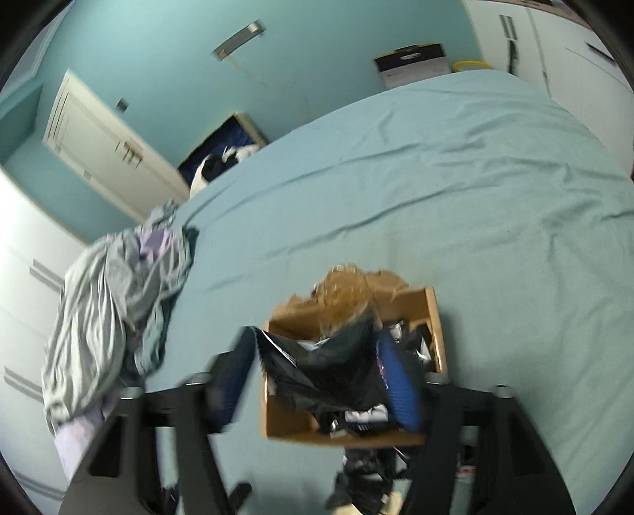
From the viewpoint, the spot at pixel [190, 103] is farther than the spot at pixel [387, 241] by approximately 90 cm.
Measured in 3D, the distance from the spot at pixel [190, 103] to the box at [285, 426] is 183 cm.
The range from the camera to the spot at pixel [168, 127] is 134 cm.
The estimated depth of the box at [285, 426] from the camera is 22 cm.
